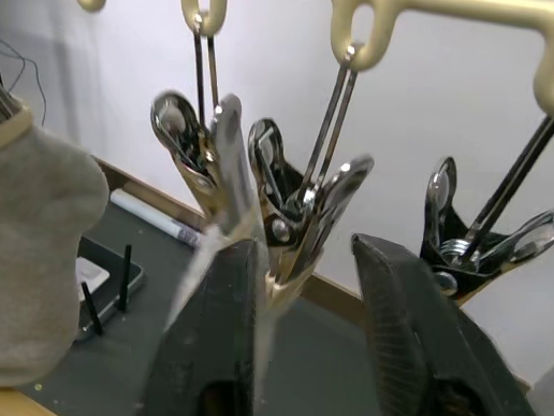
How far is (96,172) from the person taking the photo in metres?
0.230

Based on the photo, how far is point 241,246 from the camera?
9.2cm

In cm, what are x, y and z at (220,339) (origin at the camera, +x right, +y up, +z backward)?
(-0.9, -2.0, -6.4)

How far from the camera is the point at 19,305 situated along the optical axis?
0.240 m

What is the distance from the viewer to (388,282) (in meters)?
0.080

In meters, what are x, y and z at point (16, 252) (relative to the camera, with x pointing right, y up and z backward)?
(-0.143, -0.024, -0.223)

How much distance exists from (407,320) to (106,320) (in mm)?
1036

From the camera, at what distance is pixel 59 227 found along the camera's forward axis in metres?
0.228

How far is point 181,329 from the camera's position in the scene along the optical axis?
0.067 meters

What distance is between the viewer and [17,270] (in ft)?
0.752

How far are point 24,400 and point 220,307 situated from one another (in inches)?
10.46

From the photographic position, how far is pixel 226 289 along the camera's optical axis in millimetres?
75

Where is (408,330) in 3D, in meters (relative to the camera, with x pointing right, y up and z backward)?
(0.022, -0.020, -0.069)

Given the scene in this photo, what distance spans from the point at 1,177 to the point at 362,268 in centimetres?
17.5

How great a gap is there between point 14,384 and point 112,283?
0.800 metres

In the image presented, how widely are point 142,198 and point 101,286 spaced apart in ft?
1.072

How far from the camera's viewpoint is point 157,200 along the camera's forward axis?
47.98 inches
